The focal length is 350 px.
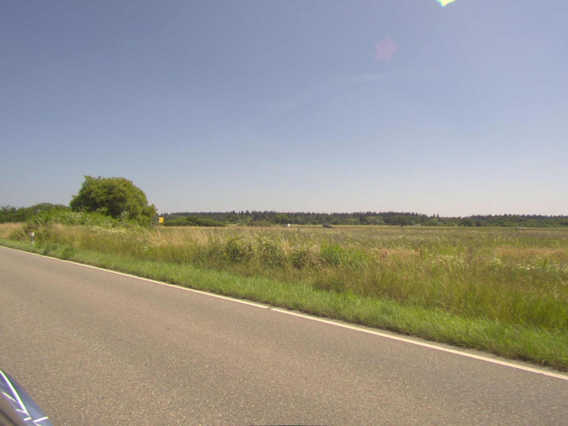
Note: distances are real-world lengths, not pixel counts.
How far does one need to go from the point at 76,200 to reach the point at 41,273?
27451 millimetres

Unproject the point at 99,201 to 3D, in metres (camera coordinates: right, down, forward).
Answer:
(-16.90, -1.05, 33.00)

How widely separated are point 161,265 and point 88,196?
25.1 meters

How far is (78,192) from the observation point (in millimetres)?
35393

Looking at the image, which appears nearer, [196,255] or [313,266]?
[313,266]

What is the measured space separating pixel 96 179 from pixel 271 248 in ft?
96.7

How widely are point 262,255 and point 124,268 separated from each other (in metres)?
4.37

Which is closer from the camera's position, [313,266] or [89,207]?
[313,266]

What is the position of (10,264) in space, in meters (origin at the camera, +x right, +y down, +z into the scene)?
(-9.74, 1.79, 12.89)

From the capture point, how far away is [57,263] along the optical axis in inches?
525

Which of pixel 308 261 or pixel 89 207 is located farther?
pixel 89 207

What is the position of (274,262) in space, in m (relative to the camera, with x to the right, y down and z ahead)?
(-0.27, 1.37, 10.05)

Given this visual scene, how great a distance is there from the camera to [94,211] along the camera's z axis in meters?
33.2

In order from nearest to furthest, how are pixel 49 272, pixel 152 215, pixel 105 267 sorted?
pixel 49 272 < pixel 105 267 < pixel 152 215

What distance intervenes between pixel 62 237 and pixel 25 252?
1795mm

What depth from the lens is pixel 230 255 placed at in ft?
39.7

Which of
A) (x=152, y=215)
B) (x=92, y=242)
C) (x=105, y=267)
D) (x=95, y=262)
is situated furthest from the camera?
(x=152, y=215)

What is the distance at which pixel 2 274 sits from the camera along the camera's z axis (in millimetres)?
10179

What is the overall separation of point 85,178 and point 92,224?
9.43m

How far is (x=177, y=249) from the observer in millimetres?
13775

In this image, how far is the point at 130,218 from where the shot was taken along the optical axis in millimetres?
33942

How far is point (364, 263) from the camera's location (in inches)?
396

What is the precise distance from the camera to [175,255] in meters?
13.0
